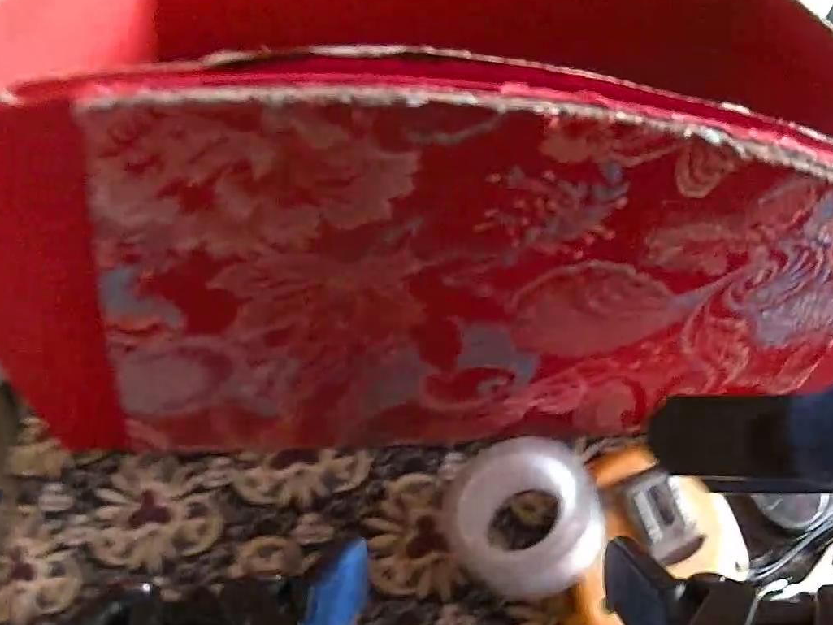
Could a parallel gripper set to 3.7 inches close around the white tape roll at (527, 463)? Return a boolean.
True
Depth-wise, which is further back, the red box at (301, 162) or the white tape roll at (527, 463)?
The white tape roll
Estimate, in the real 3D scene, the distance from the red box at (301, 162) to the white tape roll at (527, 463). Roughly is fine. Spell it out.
Four inches
